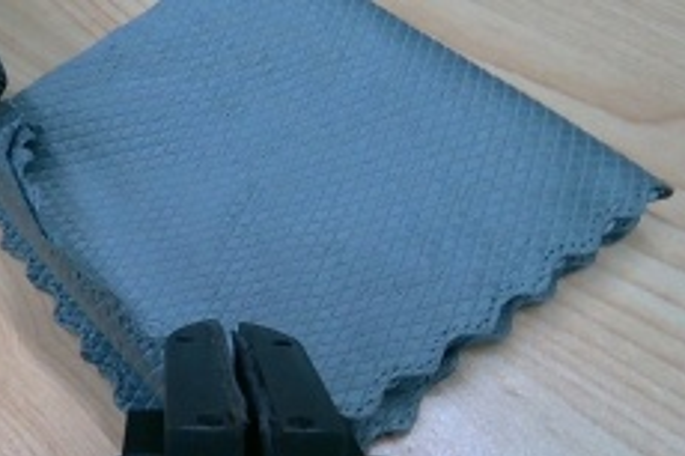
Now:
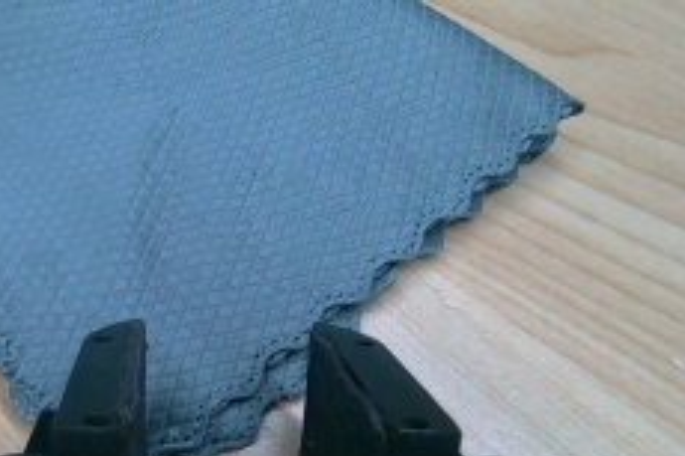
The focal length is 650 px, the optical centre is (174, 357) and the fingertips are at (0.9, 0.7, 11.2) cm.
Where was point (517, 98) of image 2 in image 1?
[601, 179]
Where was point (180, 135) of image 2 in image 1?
[257, 209]
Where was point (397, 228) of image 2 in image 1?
[472, 302]
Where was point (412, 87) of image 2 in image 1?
[492, 164]
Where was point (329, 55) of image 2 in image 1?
[407, 129]
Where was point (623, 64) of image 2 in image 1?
out of view
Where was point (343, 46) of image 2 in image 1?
[422, 120]
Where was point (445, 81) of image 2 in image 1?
[526, 159]
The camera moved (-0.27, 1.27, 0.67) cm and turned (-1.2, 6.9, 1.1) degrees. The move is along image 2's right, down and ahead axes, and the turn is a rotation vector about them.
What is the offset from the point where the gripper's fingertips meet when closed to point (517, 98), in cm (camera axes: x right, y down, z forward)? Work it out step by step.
Same point in image 1: (601, 179)
Lens distortion: small
With the camera's turn undone = (601, 179) rotated by (1.2, -6.9, -1.1) degrees = (495, 170)
Disparity in y = 170 - 98 = 72 px
Pixels from centre = 170 - 357 = -187 px
Depth = (focal length * move down - pixels from centre * move ahead) / disparity = (650 * 1.27 - (-187) * 0.67) / 72 = (825.5 - (-125.29)) / 72 = 950.79 / 72 = 13.2 cm
Right of the camera = (x - centre x) * depth / focal length = (517 - 174) * 13.2 / 650 = 7.0 cm
Down from the camera = (y - centre y) * depth / focal length = (98 - 357) * 13.2 / 650 = -5.3 cm
From the fingertips = (right, down, depth) - fingertips = (7.0, -5.3, 13.2) - (0.9, 0.7, 11.2) = (6.1, -6.0, 2.0) cm
Is that point where the fingertips would close? no
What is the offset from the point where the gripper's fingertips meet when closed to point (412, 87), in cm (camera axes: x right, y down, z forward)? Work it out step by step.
Same point in image 1: (492, 164)
Lens distortion: small
With the camera's turn undone = (492, 164) rotated by (1.2, -6.9, -1.1) degrees = (398, 154)
Disparity in y = 154 - 87 = 67 px
Pixels from centre = 154 - 357 = -203 px
Depth = (focal length * move down - pixels from centre * move ahead) / disparity = (650 * 1.27 - (-203) * 0.67) / 67 = (825.5 - (-136.01)) / 67 = 961.51 / 67 = 14.4 cm
Right of the camera = (x - centre x) * depth / focal length = (412 - 174) * 14.4 / 650 = 5.3 cm
Down from the camera = (y - centre y) * depth / focal length = (87 - 357) * 14.4 / 650 = -6.0 cm
From the fingertips = (right, down, depth) - fingertips = (5.3, -6.0, 14.4) - (0.9, 0.7, 11.2) = (4.4, -6.7, 3.2) cm
Is that point where the fingertips would close? no
